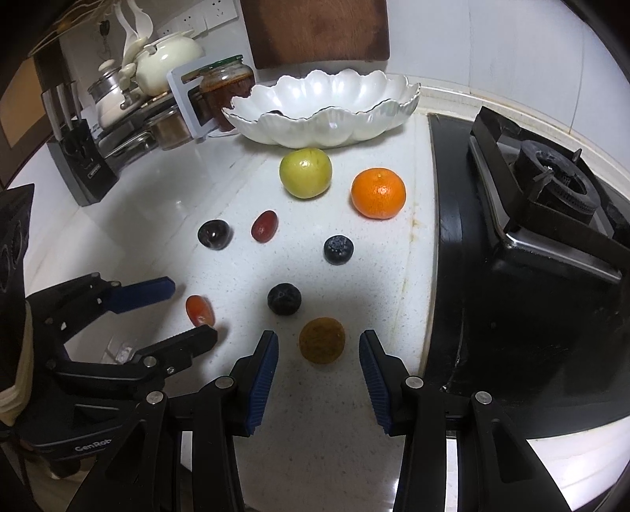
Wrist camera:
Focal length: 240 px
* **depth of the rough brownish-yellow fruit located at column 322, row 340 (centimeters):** 13
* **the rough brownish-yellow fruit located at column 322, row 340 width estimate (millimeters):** 27
